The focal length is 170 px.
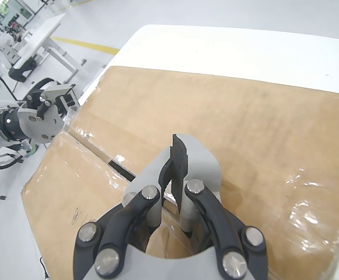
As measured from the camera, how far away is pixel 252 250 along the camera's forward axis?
0.196ft

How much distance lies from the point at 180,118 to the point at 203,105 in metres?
0.023

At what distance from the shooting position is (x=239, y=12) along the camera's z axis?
4.477 feet

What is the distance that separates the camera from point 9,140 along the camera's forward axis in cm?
29.4

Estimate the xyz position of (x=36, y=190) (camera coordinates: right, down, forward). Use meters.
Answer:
(-0.168, 0.064, 0.206)

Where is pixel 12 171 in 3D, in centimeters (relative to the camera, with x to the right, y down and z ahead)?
(-191.9, 37.9, 197.8)

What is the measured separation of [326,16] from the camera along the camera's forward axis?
97.4 cm

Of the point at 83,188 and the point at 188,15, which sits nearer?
the point at 83,188

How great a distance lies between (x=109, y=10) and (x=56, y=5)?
3188mm

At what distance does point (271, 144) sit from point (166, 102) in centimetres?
10.1

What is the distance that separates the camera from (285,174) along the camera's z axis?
107 millimetres

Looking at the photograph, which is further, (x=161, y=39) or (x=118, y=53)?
(x=118, y=53)

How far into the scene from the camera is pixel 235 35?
39.4 centimetres

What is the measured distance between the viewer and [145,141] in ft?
0.529

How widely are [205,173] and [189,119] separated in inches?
2.64

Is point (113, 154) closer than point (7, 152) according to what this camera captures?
Yes

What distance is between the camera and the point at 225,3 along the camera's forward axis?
1506 mm
